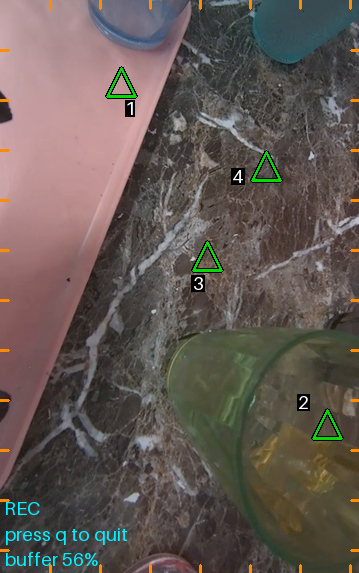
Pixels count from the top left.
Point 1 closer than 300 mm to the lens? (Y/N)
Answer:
Y
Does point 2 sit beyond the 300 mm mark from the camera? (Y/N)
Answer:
N
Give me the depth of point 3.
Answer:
The depth is 207 mm.
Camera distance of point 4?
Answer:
About 231 mm from the camera.
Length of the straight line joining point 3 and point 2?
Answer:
Close to 117 mm.
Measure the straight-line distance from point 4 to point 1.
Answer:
I'd say 127 mm.
